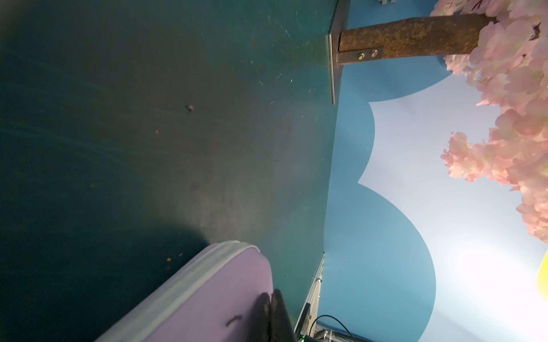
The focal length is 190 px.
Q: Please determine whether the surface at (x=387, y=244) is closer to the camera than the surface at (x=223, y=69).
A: no
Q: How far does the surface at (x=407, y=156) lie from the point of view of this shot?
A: 50.9 centimetres
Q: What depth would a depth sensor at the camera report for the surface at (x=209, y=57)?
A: 8.7 centimetres
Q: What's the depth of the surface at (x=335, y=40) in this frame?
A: 32.3 centimetres
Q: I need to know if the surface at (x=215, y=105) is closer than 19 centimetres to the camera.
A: yes
